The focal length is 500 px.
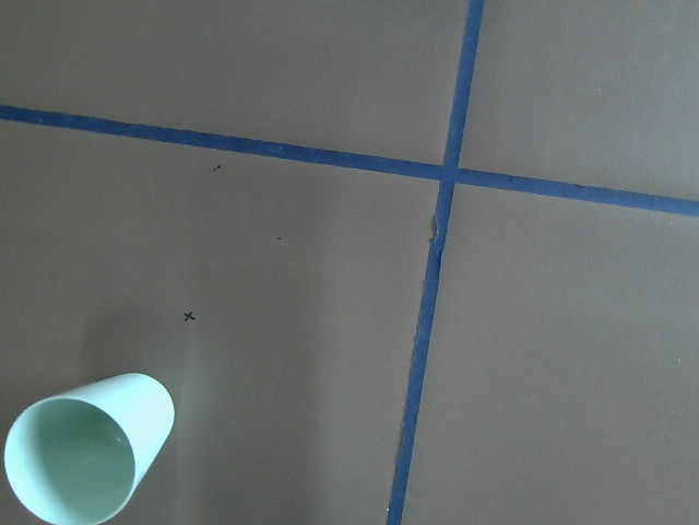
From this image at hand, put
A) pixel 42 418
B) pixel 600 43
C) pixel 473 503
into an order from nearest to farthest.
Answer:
pixel 42 418
pixel 600 43
pixel 473 503

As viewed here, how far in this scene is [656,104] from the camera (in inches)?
13.23

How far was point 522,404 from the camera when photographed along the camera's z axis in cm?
35.1

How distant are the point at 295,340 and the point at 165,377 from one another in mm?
97

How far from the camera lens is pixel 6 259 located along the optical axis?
1.177 ft

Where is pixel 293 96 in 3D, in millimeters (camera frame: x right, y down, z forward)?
(-39, -112, 345)

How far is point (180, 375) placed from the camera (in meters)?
0.359

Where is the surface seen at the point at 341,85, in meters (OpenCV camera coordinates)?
(-0.006, -0.119, 0.343)

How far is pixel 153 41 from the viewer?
34.6cm

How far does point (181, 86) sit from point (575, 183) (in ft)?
0.905

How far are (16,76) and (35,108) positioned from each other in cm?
2.6

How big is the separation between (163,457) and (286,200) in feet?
0.672

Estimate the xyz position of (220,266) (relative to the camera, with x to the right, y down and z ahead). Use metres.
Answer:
(-0.092, 0.004, 0.354)

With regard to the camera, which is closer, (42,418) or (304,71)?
(42,418)

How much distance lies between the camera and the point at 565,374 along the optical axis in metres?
0.349

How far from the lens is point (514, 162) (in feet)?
1.121

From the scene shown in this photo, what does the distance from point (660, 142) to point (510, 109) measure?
0.335 feet

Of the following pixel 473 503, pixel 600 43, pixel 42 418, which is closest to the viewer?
pixel 42 418

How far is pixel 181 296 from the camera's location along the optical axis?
1.167 feet

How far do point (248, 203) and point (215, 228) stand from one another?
0.094ft

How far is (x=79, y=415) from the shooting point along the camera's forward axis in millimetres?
337

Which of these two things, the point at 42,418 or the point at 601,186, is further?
the point at 601,186
